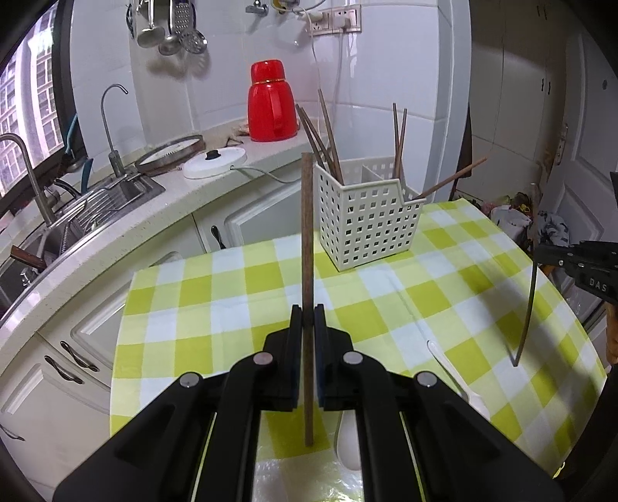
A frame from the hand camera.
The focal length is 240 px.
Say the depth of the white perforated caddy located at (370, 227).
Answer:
~0.323m
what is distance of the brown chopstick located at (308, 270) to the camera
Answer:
~0.127m
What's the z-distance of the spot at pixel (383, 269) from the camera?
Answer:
~0.363m
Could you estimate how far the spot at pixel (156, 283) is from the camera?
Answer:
~0.358m
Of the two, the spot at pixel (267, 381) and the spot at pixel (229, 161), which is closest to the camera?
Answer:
The spot at pixel (267, 381)
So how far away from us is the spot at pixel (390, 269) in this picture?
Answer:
~0.363m
